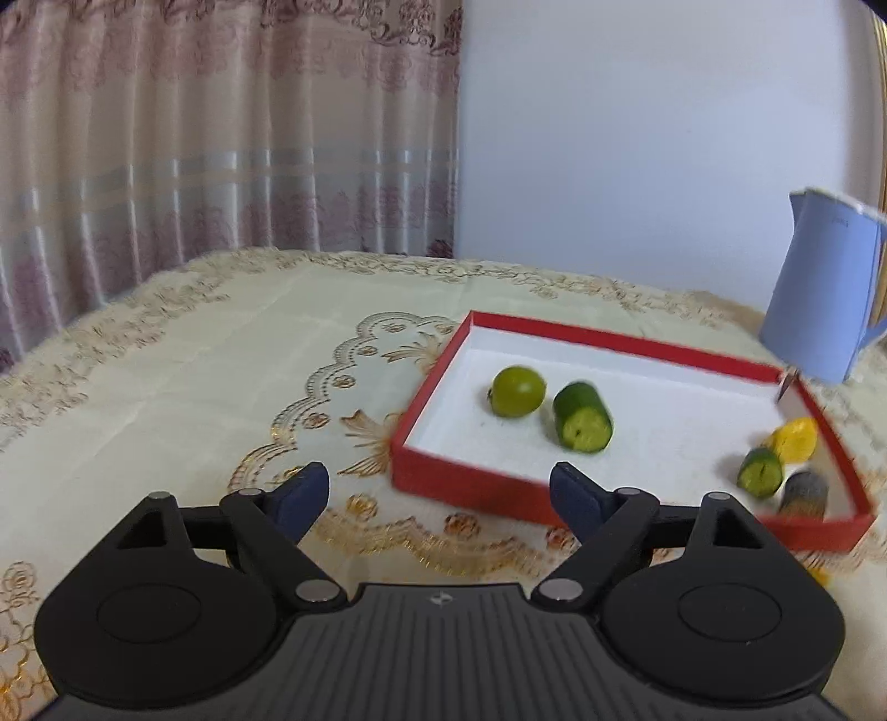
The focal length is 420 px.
[request] To tow the red box at pixel (610,340) closer to the centre of the photo, which side of it should the rope be tied to, right or left?
[1] right [2] left
[reply] 2
[request] With the camera held level facing south, which way from centre lies the red box at pixel (610,340), east or west?
[1] west [2] east
[reply] 1
